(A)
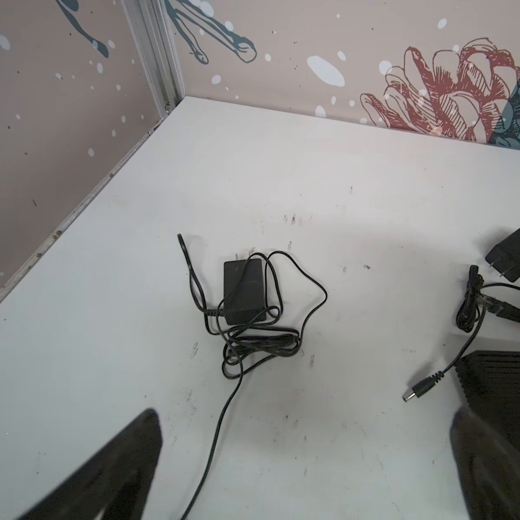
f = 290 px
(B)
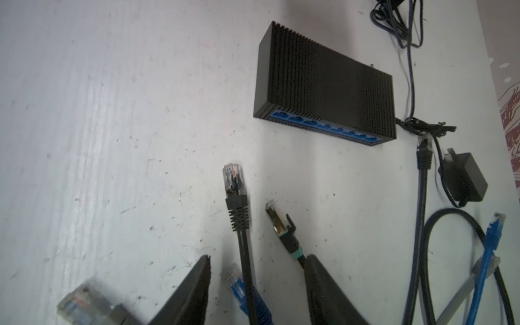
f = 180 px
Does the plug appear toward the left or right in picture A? Right.
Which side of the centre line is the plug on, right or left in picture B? Right.
